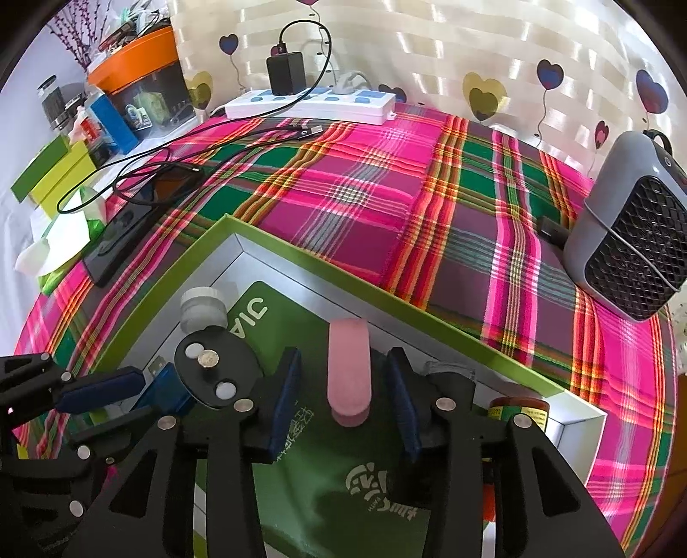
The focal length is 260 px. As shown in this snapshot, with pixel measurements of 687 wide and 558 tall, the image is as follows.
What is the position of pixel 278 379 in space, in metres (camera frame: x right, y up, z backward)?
(-0.024, -0.035, -0.094)

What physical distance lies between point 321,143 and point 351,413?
0.253 meters

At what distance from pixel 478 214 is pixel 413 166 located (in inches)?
3.12

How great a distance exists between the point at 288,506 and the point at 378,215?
7.45 inches

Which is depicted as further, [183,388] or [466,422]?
[183,388]

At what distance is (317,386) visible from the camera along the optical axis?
12.3cm

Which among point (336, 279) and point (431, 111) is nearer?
point (336, 279)

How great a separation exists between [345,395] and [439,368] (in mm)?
42

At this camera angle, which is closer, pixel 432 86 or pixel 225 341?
pixel 225 341

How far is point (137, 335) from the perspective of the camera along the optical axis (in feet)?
0.384

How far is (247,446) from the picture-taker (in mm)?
63

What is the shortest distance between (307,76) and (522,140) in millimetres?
355

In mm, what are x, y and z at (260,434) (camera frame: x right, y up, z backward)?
(-24, -44, -68)

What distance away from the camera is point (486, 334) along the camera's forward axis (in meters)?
0.135

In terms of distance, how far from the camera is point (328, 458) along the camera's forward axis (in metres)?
0.104

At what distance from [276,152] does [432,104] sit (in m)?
0.250

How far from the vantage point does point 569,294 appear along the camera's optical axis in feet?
0.456

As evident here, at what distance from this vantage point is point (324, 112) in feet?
0.924

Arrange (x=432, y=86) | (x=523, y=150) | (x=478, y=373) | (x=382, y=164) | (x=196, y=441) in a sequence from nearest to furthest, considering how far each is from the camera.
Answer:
(x=196, y=441) → (x=478, y=373) → (x=382, y=164) → (x=523, y=150) → (x=432, y=86)

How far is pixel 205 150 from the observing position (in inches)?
10.55

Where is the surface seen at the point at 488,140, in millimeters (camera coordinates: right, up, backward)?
(190, 191, -264)

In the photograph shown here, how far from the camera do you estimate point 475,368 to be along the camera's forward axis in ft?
0.350

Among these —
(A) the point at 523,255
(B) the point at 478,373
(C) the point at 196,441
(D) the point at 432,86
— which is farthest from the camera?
(D) the point at 432,86
